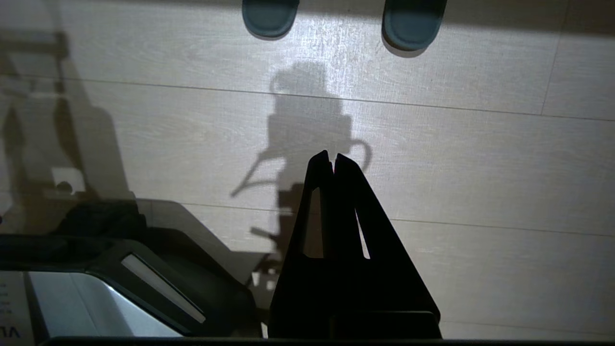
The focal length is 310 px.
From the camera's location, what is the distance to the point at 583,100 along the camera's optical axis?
0.491m

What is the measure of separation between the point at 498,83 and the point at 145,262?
56.4 centimetres

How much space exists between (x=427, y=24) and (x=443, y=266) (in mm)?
408

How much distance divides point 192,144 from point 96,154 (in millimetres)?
166

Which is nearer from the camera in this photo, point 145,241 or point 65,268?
point 65,268

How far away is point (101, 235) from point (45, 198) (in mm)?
209

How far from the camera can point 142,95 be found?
49.6cm

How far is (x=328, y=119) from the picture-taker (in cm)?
50.2

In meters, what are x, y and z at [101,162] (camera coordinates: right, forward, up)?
(-0.351, 0.521, 0.019)

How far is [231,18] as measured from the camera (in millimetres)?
469

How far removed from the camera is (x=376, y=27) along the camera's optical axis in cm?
47.0

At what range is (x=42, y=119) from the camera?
0.505 m

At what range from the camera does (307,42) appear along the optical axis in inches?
18.73

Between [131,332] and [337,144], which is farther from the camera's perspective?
[337,144]

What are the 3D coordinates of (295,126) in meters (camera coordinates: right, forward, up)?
(-0.021, 0.505, 0.077)

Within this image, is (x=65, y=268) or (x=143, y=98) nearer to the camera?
(x=65, y=268)

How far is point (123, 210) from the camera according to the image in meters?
0.484

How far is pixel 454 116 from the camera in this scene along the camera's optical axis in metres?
0.498

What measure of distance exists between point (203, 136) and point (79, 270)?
0.884 ft

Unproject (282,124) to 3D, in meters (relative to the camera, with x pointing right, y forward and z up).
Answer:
(-0.041, 0.505, 0.080)

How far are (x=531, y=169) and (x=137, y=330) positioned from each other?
0.612 meters
